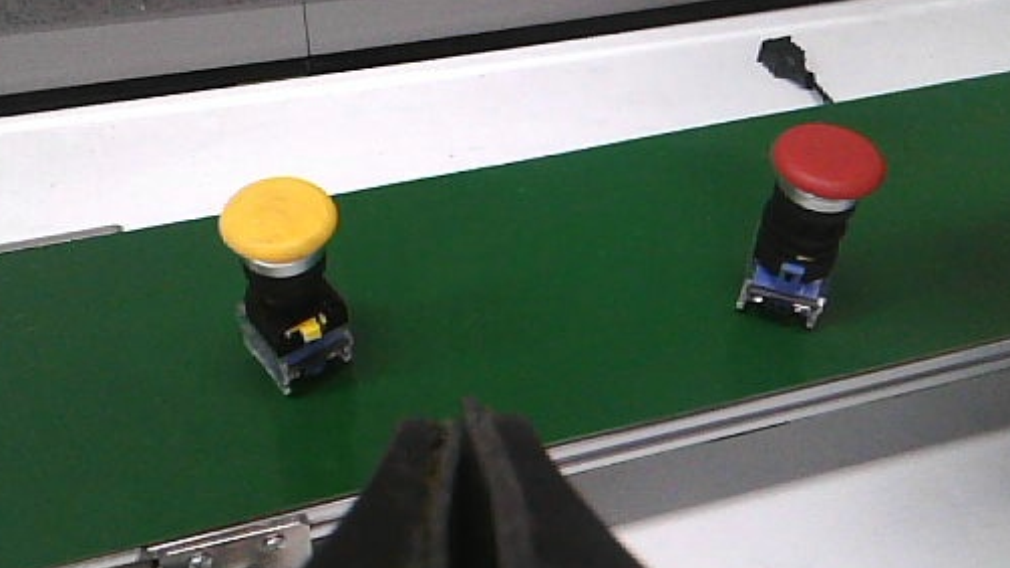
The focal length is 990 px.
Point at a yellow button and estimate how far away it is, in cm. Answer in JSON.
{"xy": [280, 220], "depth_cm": 32.2}
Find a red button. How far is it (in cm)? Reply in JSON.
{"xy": [825, 160], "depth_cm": 35.5}
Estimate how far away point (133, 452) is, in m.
0.349
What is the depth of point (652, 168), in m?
0.459
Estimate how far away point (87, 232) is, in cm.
42.7
